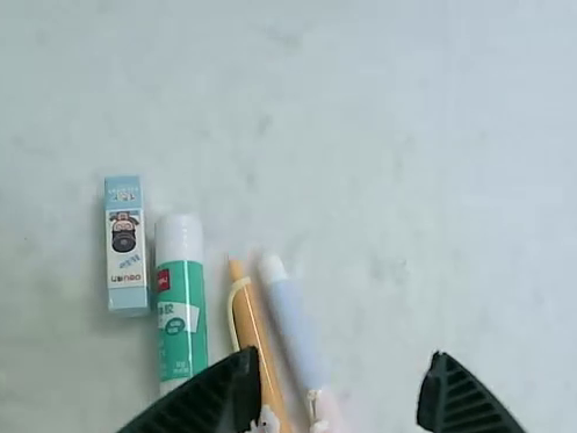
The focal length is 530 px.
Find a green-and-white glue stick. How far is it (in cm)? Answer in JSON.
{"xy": [180, 252], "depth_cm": 23.1}
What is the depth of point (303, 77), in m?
0.28
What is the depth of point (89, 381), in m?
0.23
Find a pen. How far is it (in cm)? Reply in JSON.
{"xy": [244, 316], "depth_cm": 23.7}
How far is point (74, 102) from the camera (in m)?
0.28
